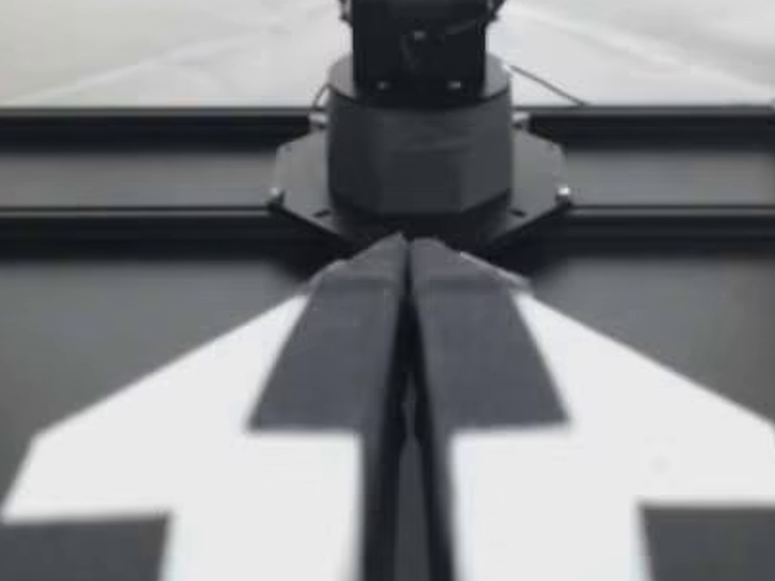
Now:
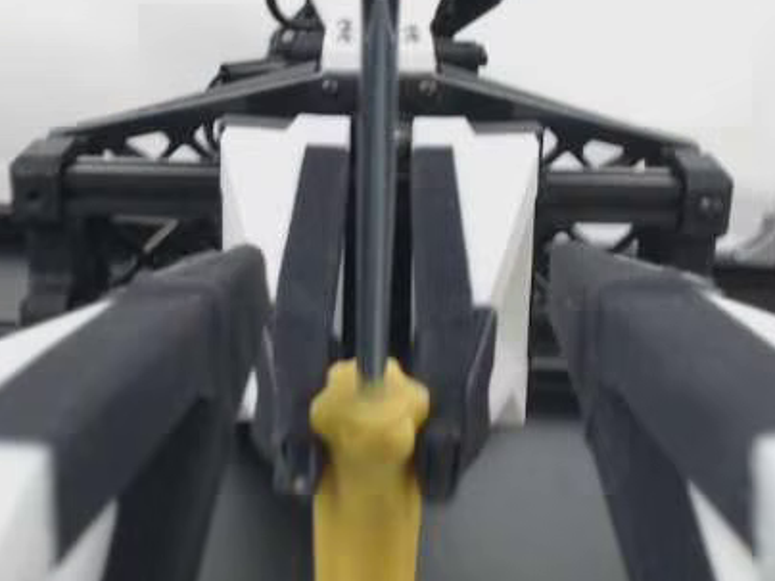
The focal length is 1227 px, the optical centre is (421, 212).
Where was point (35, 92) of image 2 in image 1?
[144, 5]
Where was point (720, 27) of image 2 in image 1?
out of view
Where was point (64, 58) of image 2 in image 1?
out of view
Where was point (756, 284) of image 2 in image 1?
out of view
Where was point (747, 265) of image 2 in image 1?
out of view
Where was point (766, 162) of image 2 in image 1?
out of view
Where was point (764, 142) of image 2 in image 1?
out of view
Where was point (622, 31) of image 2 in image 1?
out of view
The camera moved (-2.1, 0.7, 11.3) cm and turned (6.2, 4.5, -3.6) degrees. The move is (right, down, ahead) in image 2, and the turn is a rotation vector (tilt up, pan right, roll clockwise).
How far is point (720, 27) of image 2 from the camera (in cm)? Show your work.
In image 1: out of view, so can't triangulate
Estimated depth ≈ 81.2 cm
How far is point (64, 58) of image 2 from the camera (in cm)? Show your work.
In image 1: out of view, so can't triangulate
Estimated depth ≈ 81.8 cm
